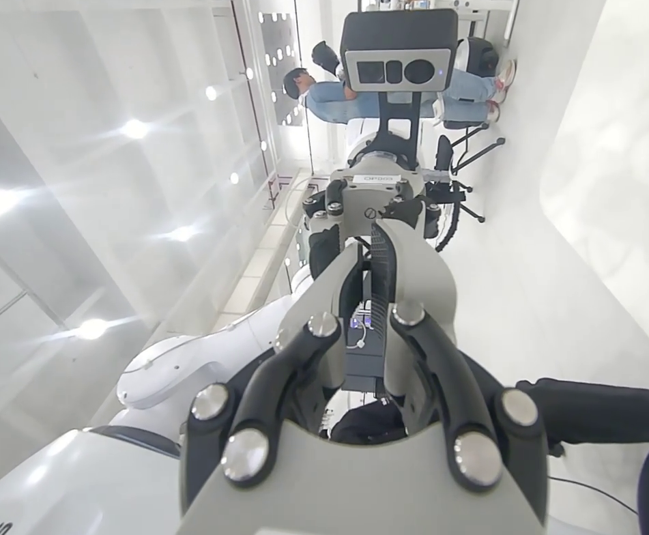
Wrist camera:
The spot at column 69, row 479: less than 0.49 m from camera? Return a boolean. True
How far is the dark ribbed strip at pixel column 381, row 284 to the spot at column 107, row 29? 5.34 m
How far does the dark ribbed strip at pixel column 381, row 284 lie from the point of view of this shot? About 0.12 m from the camera.
